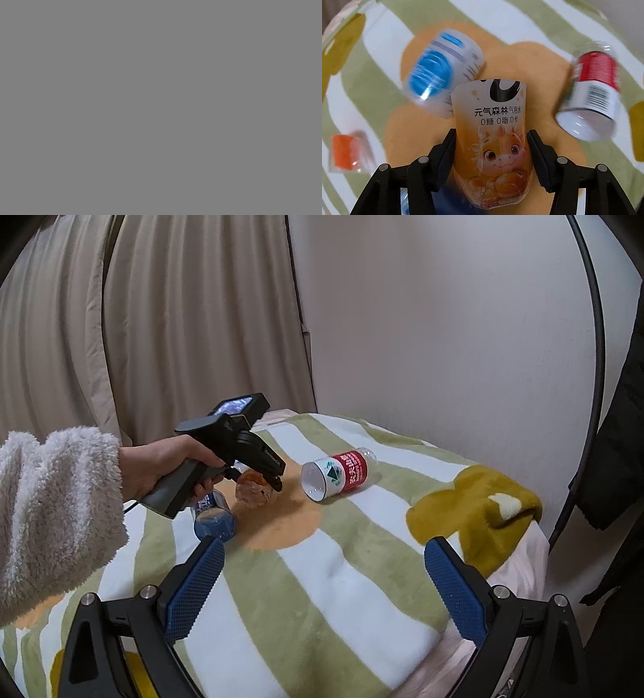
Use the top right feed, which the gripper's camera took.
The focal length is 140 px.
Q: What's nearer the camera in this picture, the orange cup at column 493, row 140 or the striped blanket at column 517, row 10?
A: The orange cup.
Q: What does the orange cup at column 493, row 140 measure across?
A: 4.6 centimeters.
